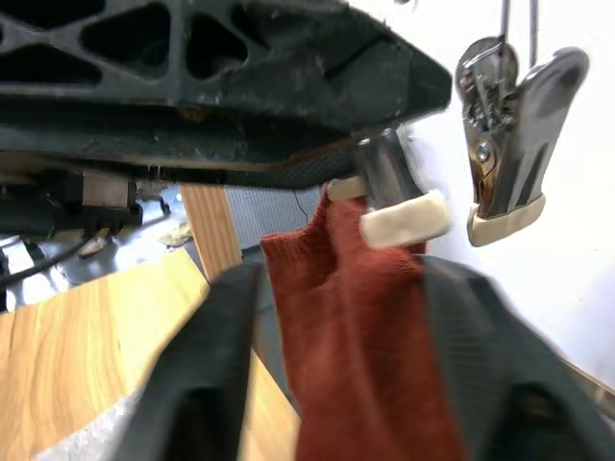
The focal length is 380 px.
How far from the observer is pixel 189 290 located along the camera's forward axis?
0.457 meters

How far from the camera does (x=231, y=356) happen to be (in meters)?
0.066

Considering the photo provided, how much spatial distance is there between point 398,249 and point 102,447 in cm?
28.6

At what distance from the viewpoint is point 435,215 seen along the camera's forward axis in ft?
0.292

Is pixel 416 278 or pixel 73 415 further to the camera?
pixel 73 415

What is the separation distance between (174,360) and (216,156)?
0.119 ft

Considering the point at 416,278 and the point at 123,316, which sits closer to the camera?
the point at 416,278

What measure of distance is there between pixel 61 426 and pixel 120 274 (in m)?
0.249

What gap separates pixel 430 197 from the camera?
0.294ft

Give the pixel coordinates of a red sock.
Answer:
(360, 327)

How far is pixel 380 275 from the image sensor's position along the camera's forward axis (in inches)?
3.84

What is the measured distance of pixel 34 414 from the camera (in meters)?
0.315

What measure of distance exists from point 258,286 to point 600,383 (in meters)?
1.079

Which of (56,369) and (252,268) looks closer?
(252,268)

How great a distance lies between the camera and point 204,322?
0.071 m

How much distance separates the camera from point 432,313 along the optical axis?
0.293 ft

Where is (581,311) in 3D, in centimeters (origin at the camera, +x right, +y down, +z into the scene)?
(62.2, 19.7, 82.6)

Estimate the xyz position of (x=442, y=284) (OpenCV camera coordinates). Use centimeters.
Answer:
(3.1, 1.4, 8.6)
